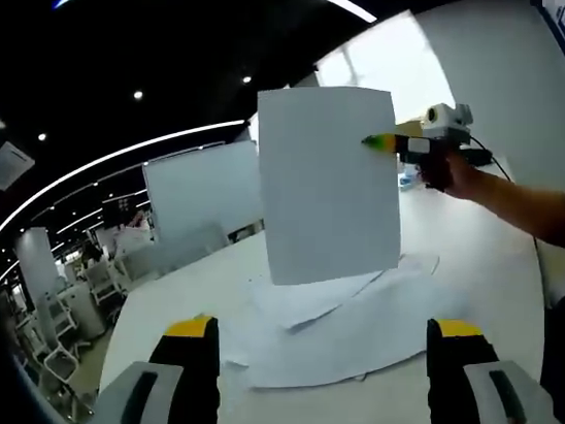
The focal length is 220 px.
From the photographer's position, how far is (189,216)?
1.263 metres

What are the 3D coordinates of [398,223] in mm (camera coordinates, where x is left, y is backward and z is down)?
(-186, -315, 18)

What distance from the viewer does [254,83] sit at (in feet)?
11.134

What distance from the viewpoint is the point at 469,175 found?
0.246m

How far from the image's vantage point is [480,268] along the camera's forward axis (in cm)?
23.2

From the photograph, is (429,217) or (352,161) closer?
(352,161)

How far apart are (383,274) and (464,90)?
2333 millimetres

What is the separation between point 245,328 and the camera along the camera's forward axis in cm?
34.2

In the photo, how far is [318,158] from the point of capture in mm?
308

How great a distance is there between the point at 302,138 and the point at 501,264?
388 mm

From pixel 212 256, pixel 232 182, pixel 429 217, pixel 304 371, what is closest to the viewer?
pixel 304 371

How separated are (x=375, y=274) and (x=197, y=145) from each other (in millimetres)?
5685

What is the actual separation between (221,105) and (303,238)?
4.290 metres

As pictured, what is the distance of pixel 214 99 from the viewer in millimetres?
3481

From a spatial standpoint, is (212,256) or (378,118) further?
(212,256)

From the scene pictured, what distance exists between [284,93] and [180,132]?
166.75 inches

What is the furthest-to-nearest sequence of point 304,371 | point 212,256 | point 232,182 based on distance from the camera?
point 232,182 > point 212,256 > point 304,371

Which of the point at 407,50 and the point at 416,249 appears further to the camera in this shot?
the point at 407,50

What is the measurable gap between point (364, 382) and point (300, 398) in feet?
0.235

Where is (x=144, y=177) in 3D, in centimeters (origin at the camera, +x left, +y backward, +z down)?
(83.2, -109.7, -20.5)

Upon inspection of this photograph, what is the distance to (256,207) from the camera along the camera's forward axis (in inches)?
62.84

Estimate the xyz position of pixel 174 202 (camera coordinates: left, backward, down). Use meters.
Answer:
(0.663, -1.211, -0.060)

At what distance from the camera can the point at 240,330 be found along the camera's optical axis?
34.0 cm
